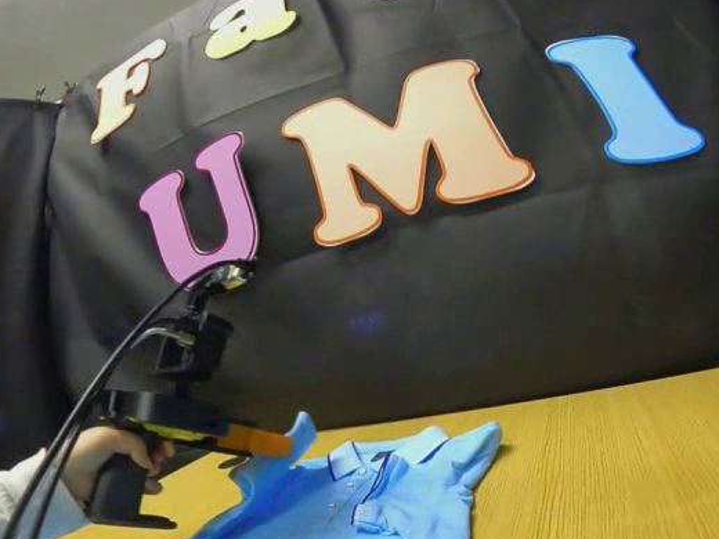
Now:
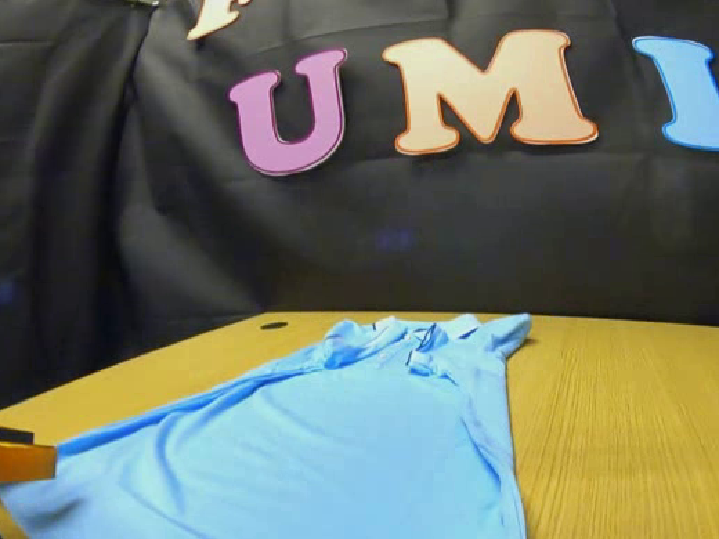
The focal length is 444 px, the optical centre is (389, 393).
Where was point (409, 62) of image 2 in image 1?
[311, 134]
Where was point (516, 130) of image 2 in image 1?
[442, 190]
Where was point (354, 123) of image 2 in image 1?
[267, 219]
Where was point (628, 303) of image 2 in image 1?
[615, 365]
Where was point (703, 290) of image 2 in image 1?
[696, 329]
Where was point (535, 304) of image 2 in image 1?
[514, 391]
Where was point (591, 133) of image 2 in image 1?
[526, 174]
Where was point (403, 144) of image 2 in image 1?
[322, 235]
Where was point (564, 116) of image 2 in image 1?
[492, 160]
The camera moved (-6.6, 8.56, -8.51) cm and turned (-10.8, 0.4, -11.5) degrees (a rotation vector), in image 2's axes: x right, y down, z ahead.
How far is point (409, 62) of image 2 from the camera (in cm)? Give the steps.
Same point in image 1: (311, 134)
Lens distortion: too large to triangulate
Depth: about 61.4 cm
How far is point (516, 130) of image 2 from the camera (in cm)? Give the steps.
Same point in image 1: (442, 190)
Lens distortion: too large to triangulate
Depth: about 62.3 cm
